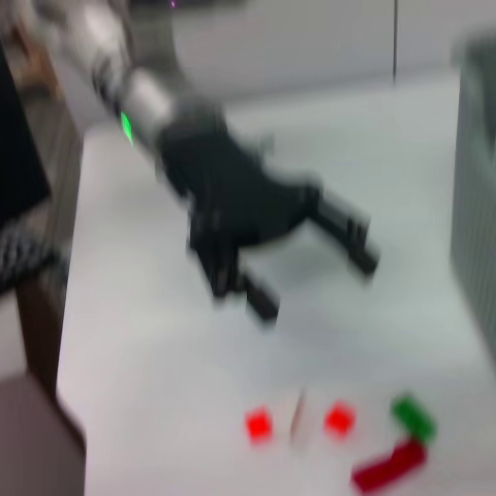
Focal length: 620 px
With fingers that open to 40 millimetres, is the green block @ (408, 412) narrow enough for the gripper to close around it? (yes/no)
yes
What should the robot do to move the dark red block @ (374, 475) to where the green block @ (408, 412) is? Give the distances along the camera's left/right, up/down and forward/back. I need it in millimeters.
right by 24 millimetres, then up by 30 millimetres, then forward by 29 millimetres
